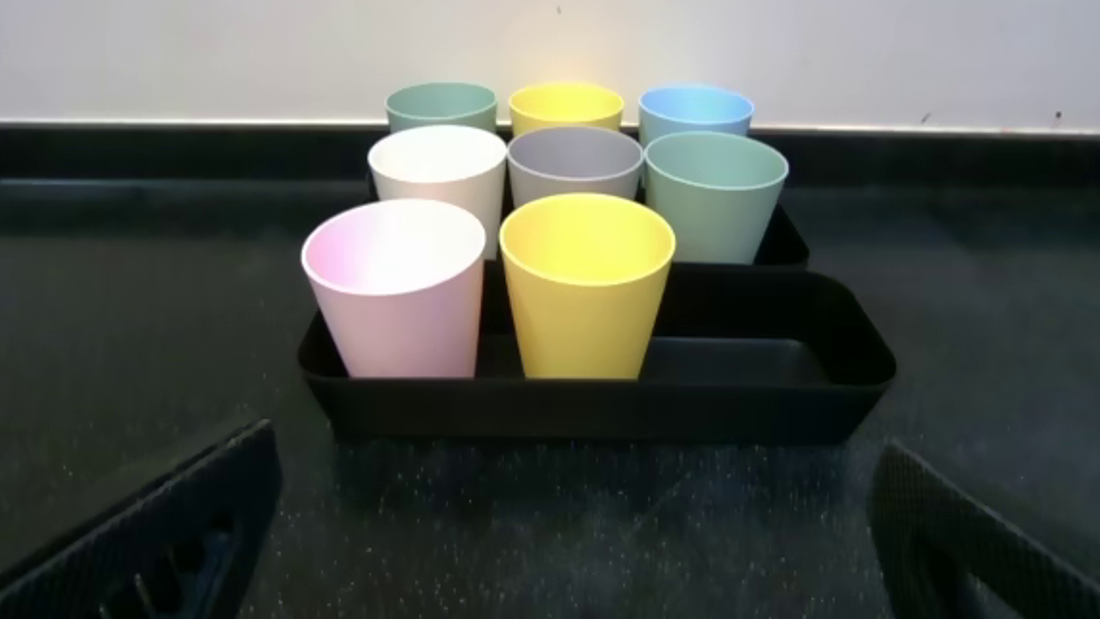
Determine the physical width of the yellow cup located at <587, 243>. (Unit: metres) Something like 0.06 m.
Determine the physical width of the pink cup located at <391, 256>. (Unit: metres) Something like 0.07 m.
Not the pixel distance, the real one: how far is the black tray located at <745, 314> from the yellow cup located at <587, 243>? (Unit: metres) Straight line: 0.09 m.
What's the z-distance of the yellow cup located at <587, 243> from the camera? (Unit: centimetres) Estimated at 30 cm.
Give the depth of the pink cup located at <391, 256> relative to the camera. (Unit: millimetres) 294 mm, roughly.
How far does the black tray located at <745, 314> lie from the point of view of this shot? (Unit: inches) About 13 in.
